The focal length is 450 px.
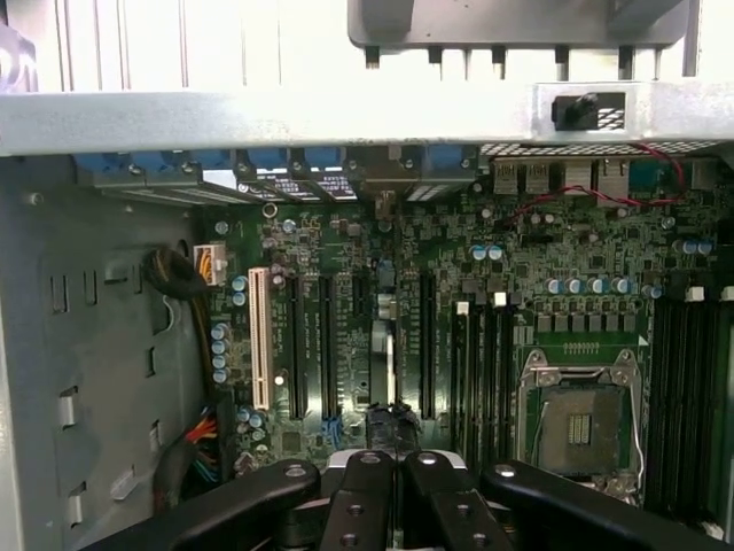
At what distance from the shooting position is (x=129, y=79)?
29.1 centimetres

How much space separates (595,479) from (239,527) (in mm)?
271

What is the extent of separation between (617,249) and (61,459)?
296 millimetres

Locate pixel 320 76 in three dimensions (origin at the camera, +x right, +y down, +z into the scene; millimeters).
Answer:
(-29, -129, 284)

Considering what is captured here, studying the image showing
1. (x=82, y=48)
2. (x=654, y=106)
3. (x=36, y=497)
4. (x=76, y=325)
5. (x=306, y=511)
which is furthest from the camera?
(x=82, y=48)

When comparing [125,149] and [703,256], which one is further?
[703,256]

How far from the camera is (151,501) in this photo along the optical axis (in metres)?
0.22

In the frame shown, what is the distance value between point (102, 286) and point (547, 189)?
0.23 m

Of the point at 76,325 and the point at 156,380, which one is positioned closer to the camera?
the point at 76,325

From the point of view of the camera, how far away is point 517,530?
0.09m

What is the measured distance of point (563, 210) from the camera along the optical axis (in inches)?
10.61

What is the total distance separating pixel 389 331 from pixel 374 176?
0.08m

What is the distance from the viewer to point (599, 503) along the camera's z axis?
0.287ft

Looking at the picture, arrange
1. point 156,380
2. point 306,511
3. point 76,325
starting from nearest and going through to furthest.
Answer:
point 306,511 < point 76,325 < point 156,380

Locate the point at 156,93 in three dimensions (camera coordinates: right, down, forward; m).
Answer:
(-0.057, -0.051, 0.122)

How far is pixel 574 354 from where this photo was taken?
0.909 feet

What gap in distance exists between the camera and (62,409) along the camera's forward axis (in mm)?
162

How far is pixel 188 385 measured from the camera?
26.7 cm

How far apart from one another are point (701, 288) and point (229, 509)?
278 millimetres

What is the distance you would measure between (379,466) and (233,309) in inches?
7.73

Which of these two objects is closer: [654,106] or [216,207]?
[654,106]

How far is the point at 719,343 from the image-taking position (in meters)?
0.27

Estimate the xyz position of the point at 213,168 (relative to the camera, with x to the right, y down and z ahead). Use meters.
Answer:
(-0.056, -0.041, 0.165)
